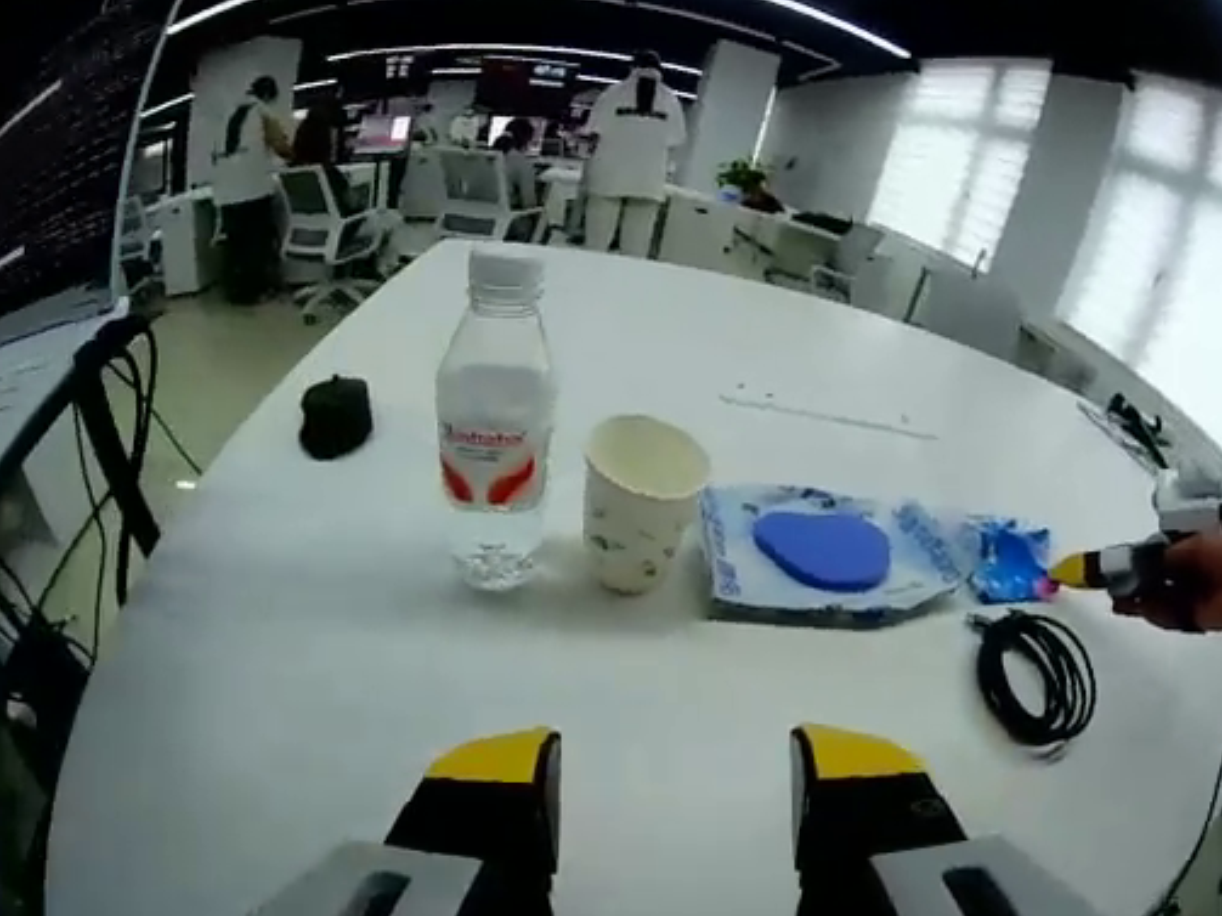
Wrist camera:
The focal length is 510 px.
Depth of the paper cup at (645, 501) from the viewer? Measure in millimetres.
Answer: 240 mm, roughly.
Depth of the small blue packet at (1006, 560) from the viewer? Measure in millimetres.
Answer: 400 mm, roughly.
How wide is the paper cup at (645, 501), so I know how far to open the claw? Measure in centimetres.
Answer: The paper cup at (645, 501): about 5.8 cm.
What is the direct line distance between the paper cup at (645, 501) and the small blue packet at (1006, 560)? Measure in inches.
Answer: That's roughly 14.2 in.
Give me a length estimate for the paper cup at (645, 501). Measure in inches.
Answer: 3.9 in, roughly.
